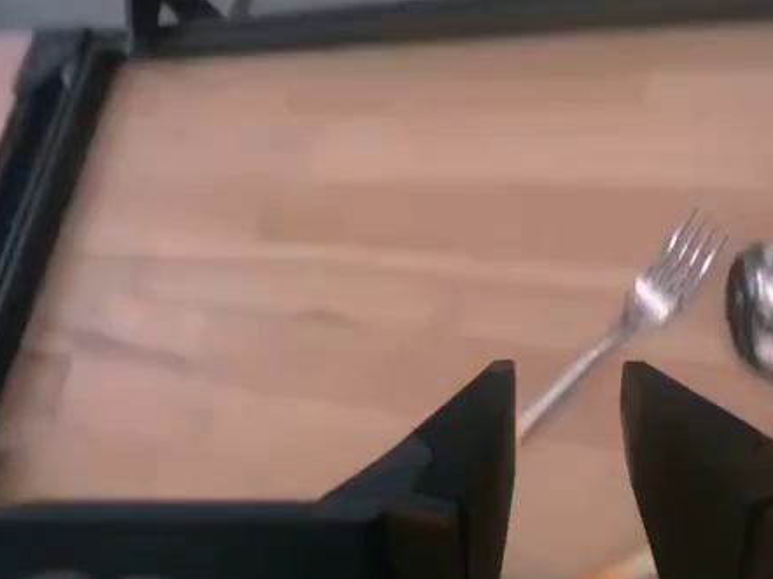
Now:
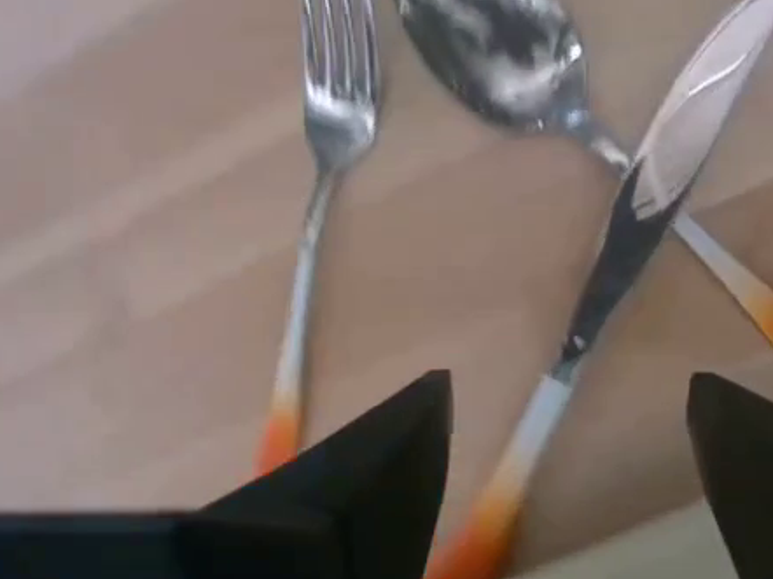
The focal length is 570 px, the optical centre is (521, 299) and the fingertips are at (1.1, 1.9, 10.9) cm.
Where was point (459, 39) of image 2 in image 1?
[755, 317]
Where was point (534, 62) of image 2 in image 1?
out of view
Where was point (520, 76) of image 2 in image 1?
out of view
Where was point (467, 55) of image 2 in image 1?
[752, 321]
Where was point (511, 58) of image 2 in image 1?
out of view
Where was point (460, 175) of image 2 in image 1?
[703, 375]
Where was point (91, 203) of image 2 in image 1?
[475, 258]
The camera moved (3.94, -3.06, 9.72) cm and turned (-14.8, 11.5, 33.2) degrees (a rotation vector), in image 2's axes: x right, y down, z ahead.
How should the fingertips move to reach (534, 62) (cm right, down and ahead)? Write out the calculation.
Match in image 1: out of view, so can't triangulate
Depth by eye ≈ 16.4 cm
Right of the camera = (x - centre x) * depth / focal length = (534 - 521) * 16.4 / 570 = 0.4 cm
Down from the camera = (y - centre y) * depth / focal length = (62 - 299) * 16.4 / 570 = -6.8 cm
Offset = (right, down, depth) - fingertips = (0.4, -6.8, 16.4) - (1.1, 1.9, 10.9) = (-0.7, -8.7, 5.5) cm
Would the fingertips close on that exact spot? no
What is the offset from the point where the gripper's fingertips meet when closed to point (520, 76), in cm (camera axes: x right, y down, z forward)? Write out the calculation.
Match in image 1: out of view, so can't triangulate
Depth by eye ≈ 16.6 cm
Right of the camera = (x - centre x) * depth / focal length = (520 - 521) * 16.6 / 570 = 0.0 cm
Down from the camera = (y - centre y) * depth / focal length = (76 - 299) * 16.6 / 570 = -6.5 cm
Offset = (right, down, depth) - fingertips = (0.0, -6.5, 16.6) - (1.1, 1.9, 10.9) = (-1.1, -8.4, 5.7) cm
Would the fingertips close on that exact spot? no
